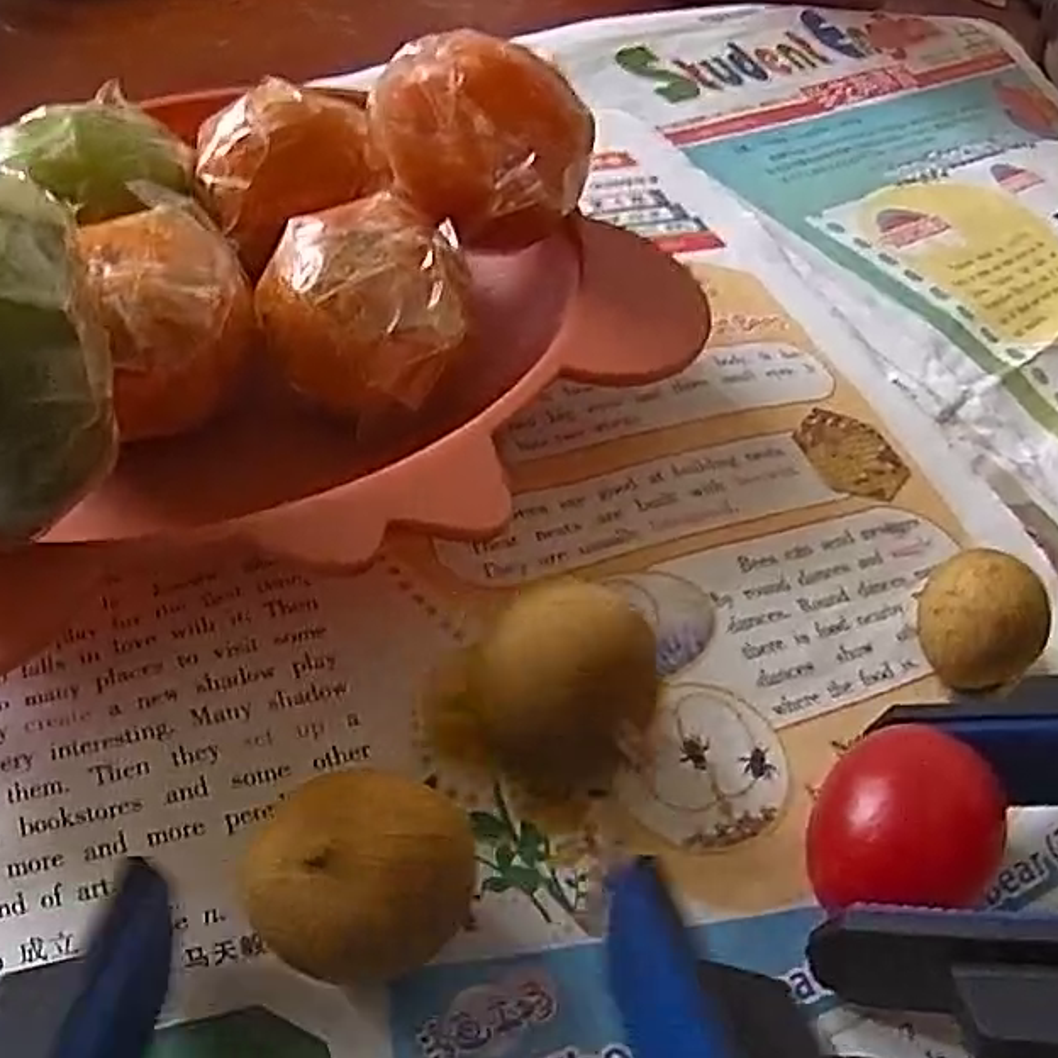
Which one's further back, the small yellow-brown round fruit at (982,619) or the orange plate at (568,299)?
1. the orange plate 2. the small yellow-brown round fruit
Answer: 1
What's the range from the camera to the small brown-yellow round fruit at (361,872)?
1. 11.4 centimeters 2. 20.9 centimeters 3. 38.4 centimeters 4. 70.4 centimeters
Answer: 1
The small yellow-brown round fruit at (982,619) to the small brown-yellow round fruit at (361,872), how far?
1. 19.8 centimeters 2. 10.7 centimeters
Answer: 2
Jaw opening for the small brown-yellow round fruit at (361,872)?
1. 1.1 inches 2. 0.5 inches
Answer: 1
